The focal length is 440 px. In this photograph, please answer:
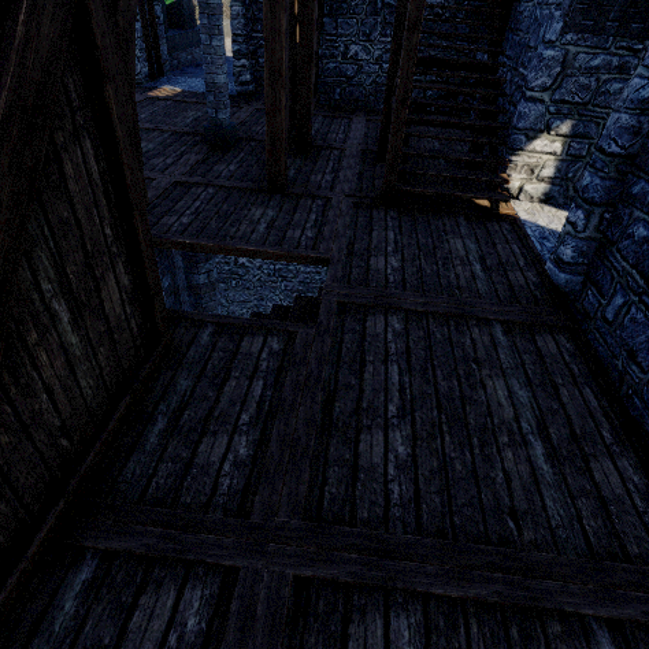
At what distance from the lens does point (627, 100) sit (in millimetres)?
4155

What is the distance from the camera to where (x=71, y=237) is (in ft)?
8.47

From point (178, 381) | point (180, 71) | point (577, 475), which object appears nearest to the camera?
point (577, 475)

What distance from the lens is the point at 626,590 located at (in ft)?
8.59

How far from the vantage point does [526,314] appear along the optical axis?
4.98 m

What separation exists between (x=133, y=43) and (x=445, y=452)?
362 cm

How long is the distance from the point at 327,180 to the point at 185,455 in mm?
6227

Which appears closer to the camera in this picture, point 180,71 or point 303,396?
point 303,396

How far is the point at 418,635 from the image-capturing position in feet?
7.75

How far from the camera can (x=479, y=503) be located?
3.06m

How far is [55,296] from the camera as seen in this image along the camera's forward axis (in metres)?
2.49

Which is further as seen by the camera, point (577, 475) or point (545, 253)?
point (545, 253)

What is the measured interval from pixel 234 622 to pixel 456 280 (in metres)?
4.46

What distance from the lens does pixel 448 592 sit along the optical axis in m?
2.52

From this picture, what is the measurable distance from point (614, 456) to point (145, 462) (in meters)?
3.65

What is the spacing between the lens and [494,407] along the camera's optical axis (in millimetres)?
3822

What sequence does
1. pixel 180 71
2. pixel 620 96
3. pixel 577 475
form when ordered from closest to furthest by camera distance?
pixel 577 475 → pixel 620 96 → pixel 180 71

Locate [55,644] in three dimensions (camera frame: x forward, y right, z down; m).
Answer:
(2.24, -1.40, 1.67)

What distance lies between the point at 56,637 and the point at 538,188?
849 centimetres

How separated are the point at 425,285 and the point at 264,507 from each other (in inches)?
136

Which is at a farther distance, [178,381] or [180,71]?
[180,71]

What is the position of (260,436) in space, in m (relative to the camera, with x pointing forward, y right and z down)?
(3.43, -0.50, 0.89)

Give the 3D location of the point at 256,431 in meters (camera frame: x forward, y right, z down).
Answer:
(3.45, -0.54, 0.86)
